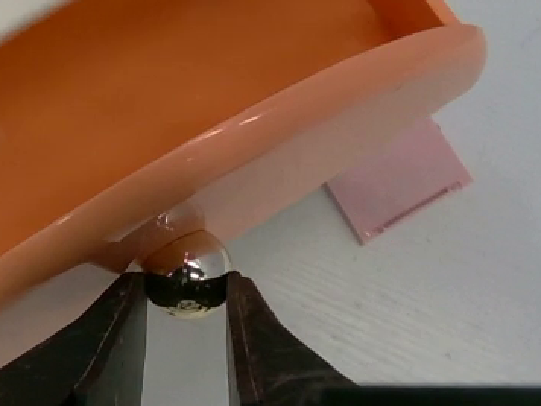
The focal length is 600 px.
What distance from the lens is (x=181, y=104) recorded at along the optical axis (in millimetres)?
174

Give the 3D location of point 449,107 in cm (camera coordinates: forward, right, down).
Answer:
(37.5, 10.7, -5.8)

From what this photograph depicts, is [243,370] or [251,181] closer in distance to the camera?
[243,370]

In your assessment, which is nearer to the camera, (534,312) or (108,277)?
(108,277)

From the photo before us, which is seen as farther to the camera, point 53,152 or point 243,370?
point 53,152

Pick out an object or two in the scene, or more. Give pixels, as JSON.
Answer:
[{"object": "orange drawer", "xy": [190, 140]}]

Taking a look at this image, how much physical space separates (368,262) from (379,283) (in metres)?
0.01

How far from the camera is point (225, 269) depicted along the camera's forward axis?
14.6 centimetres

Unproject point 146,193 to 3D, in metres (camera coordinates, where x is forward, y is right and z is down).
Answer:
(0.115, -0.024, -0.002)

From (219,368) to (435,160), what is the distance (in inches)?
6.87

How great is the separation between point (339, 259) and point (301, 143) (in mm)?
232

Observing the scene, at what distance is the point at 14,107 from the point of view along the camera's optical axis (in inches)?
6.55

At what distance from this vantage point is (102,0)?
174mm

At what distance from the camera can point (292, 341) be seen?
9.9cm

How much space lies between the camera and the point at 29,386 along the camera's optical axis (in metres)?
0.07

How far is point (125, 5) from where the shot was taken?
17.5 cm

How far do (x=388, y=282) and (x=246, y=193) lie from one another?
0.23 m

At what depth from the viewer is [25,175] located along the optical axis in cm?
16.6
